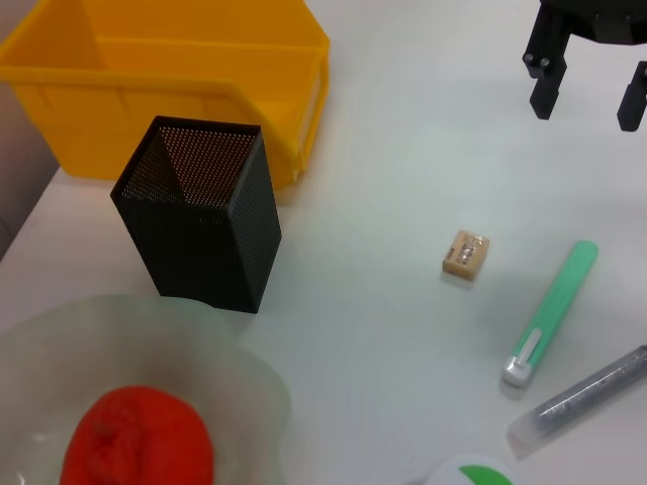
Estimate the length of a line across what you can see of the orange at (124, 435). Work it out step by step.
Actual size ≈ 7.0 cm
Opposite edges: (74, 435), (208, 435)
Size in the image = 208 − 74 = 134 px
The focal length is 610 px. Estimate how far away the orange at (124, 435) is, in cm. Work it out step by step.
Depth = focal length × actual size ÷ size in the image = 610 × 7.0 ÷ 134 = 31.9 cm
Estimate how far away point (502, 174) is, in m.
0.49
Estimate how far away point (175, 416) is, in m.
0.34
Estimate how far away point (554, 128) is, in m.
0.52
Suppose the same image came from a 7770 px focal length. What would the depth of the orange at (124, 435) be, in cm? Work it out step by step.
Depth = focal length × actual size ÷ size in the image = 7770 × 7.0 ÷ 134 = 405.9 cm
